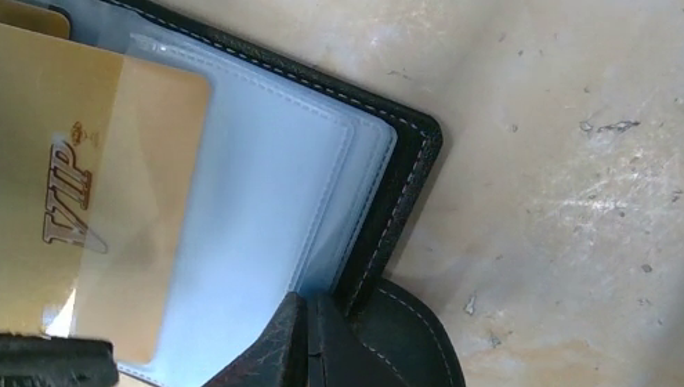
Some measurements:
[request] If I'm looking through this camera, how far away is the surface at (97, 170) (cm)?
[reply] 13.8 centimeters
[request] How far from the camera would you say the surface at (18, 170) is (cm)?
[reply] 13.6 centimeters
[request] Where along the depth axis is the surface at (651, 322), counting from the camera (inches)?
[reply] 5.5 inches
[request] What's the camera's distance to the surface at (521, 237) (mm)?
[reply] 138 millimeters
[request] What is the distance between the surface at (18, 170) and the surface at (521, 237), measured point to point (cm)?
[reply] 11.7 centimeters
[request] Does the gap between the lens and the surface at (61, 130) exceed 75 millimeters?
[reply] yes
